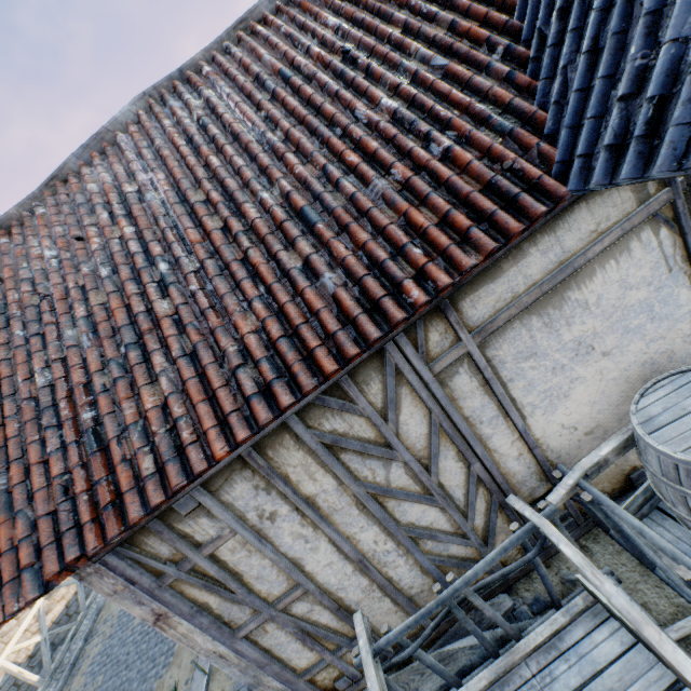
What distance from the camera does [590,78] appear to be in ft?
6.84

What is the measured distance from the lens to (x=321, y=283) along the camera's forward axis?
2.56 metres

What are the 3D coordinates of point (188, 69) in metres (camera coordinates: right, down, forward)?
(-1.86, -3.27, 4.09)

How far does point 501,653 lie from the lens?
2.92 m

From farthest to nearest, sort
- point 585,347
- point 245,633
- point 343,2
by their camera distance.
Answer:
point 343,2 > point 245,633 > point 585,347

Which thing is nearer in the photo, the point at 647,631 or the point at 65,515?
the point at 647,631

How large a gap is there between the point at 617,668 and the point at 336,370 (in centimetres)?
296

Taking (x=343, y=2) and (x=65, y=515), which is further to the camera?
(x=343, y=2)

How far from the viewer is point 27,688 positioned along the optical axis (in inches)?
460

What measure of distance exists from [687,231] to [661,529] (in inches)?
96.1

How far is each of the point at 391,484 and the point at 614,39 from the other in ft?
10.4

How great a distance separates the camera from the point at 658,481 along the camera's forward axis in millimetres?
2588

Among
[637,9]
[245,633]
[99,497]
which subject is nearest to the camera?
[637,9]

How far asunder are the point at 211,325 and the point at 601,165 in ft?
8.98

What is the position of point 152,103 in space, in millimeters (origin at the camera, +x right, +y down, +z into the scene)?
(-2264, -2847, 4059)

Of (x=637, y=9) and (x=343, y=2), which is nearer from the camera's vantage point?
(x=637, y=9)

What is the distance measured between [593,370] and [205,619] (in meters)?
3.82

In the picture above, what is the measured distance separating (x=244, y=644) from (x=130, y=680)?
454 centimetres

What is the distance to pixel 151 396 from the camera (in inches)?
105

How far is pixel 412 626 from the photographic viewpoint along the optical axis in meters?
2.67

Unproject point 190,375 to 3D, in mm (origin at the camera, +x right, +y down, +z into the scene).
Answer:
(-1172, 225, 2613)

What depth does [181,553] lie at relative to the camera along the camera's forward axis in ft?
8.86

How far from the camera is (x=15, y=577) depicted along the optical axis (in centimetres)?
251
